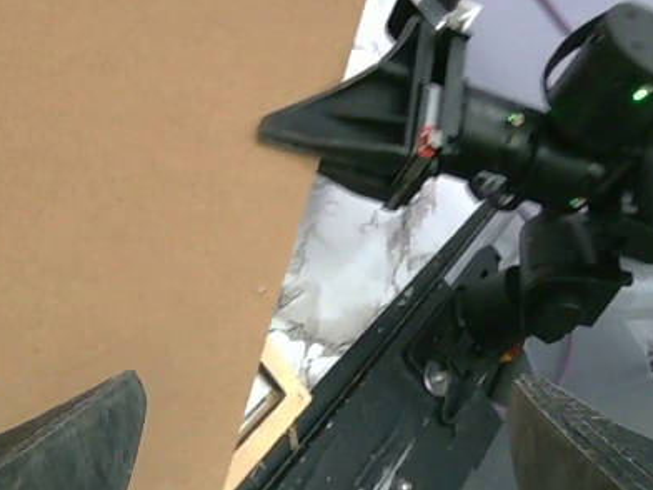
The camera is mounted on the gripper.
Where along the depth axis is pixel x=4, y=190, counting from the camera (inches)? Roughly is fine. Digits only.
12
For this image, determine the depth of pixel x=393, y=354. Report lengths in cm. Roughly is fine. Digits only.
51
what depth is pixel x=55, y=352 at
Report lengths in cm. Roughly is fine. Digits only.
29
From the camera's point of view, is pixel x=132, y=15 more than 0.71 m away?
no
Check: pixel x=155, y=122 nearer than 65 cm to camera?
yes
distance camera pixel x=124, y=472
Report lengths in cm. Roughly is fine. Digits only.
13
